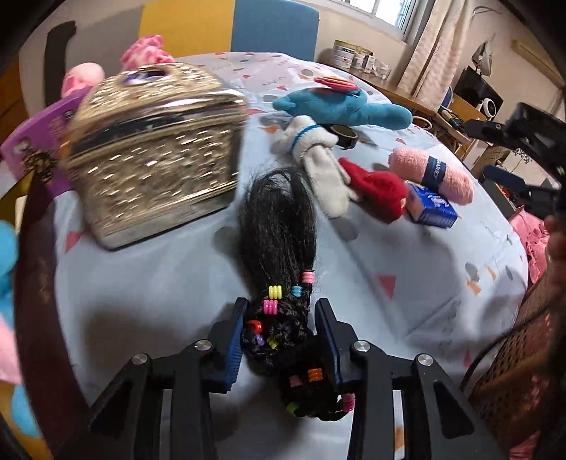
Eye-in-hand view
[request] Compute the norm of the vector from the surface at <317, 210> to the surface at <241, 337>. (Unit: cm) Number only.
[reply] 13.6
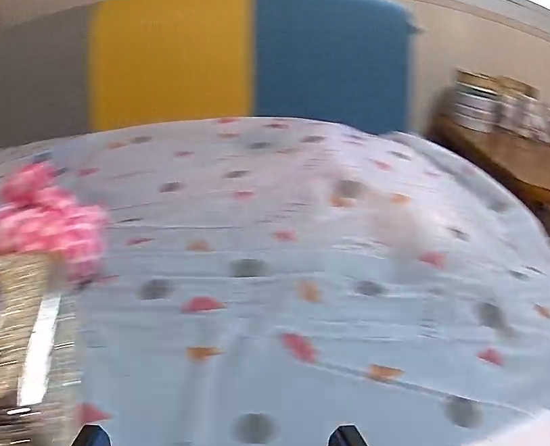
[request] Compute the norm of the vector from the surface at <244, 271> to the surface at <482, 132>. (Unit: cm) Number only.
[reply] 98.0
